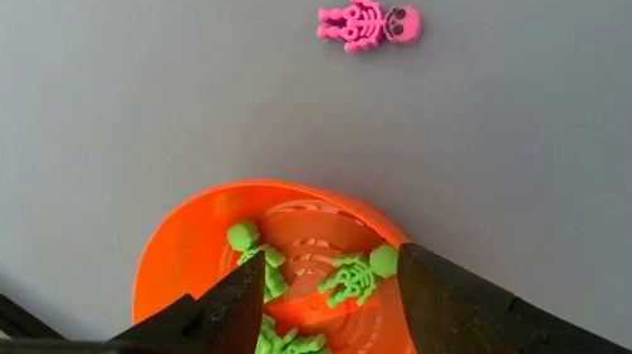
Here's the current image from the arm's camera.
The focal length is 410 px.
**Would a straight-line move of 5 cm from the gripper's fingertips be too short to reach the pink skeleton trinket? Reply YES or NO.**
YES

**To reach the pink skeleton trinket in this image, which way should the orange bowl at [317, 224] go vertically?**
up

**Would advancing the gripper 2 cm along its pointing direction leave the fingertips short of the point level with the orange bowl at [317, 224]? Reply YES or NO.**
YES

